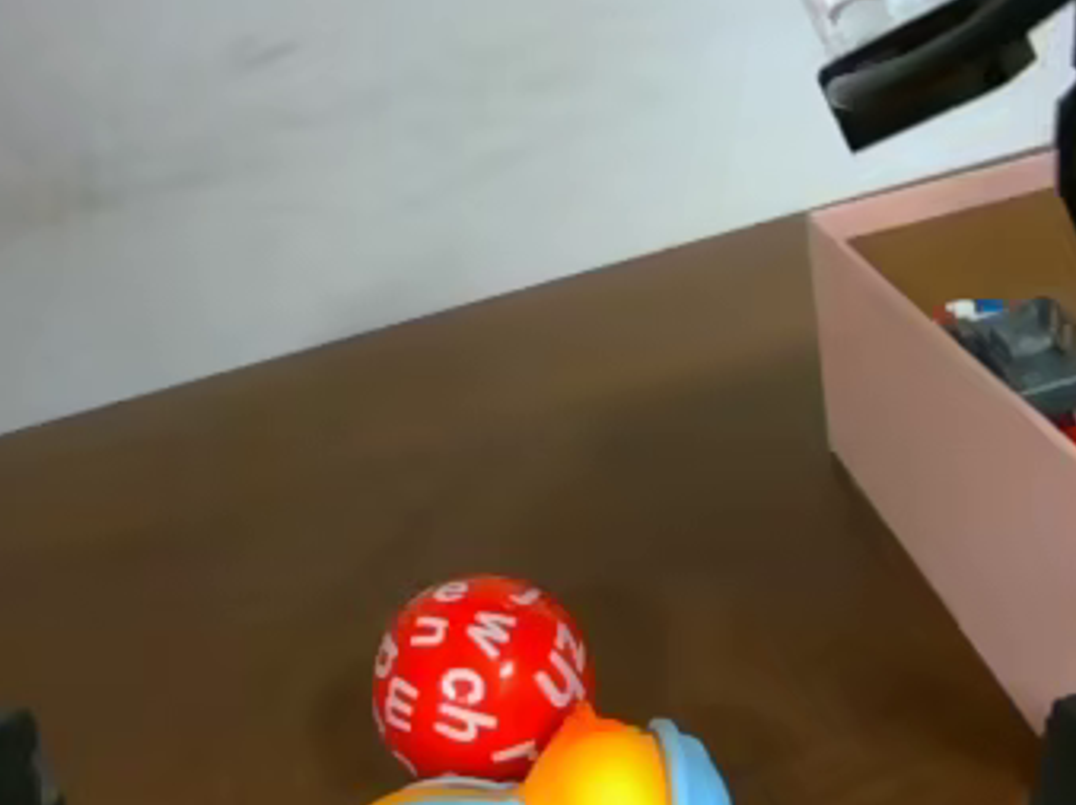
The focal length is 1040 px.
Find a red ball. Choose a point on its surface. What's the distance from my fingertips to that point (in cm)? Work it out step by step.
Where the fingertips would meet: pixel (542, 756), depth: about 9.5 cm
Red ball: pixel (482, 676), depth: about 27.4 cm
Forward = object depth - fingertip depth = 27.4 - 9.5 = 17.9 cm
Right of the fingertips: about -1.8 cm
Down from the fingertips: about 4.2 cm
Distance = sqrt(forward^2 + right^2 + down^2) = sqrt(17.9^2 + (-1.8)^2 + 4.2^2) = 18.5 cm
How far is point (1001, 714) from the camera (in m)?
0.29
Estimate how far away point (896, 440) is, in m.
0.34
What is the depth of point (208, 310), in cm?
61.6
